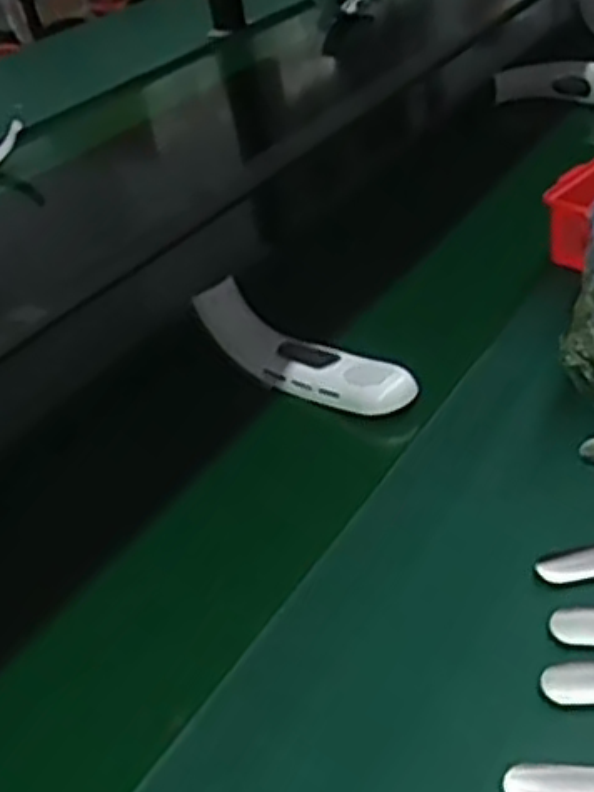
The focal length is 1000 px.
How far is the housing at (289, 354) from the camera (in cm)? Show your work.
Opposite edges: (192, 300), (402, 410)
True size ~ 18.3 cm
Size in pixels = sqrt((402 - 192)**2 + (410 - 300)**2) = 237 px
Distance from the camera = focal length * true size / size in pixels = 1000 * 18.3 / 237 = 77.2 cm
